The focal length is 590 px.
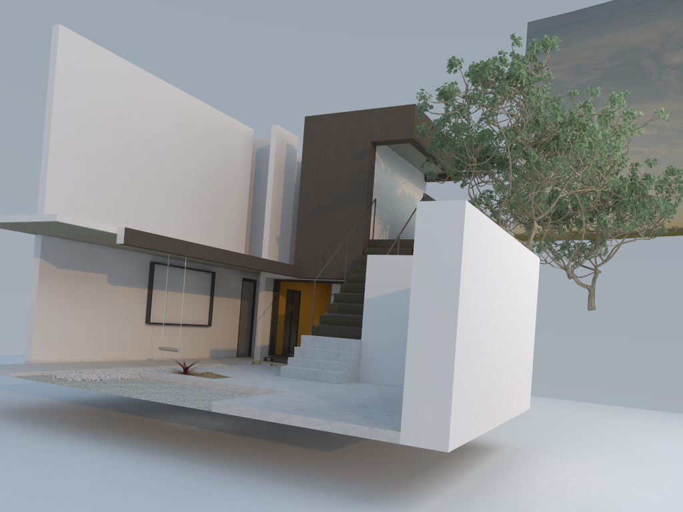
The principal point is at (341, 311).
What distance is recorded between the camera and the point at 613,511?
6.18 m

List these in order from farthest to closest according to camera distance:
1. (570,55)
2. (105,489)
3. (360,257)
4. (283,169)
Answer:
(570,55) → (283,169) → (360,257) → (105,489)

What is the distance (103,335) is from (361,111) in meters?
7.19

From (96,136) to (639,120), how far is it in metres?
18.5

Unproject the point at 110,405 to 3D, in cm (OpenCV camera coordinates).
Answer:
(-412, 167, 1050)

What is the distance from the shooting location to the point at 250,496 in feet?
19.0

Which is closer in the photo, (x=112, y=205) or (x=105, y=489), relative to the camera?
(x=105, y=489)

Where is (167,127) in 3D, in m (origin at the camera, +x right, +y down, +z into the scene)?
(-3.66, -3.87, 12.35)

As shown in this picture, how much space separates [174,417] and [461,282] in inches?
241

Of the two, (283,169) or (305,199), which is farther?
(283,169)

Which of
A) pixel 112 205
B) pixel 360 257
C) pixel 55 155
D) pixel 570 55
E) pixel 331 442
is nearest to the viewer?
pixel 331 442

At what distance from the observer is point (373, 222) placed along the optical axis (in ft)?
43.5

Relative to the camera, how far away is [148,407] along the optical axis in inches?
414

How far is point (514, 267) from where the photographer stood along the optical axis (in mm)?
7589

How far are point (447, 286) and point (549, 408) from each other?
10527 millimetres

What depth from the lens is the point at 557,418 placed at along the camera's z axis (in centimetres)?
1305

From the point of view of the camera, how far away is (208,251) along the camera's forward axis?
10789 mm

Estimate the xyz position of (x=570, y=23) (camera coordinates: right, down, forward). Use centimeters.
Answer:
(883, -1110, 2270)

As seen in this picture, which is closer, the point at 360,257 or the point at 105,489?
the point at 105,489

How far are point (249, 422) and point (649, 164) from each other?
42.0 feet

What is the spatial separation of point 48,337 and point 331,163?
691 centimetres

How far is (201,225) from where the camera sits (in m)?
13.5

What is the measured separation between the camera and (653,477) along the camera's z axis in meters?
7.90
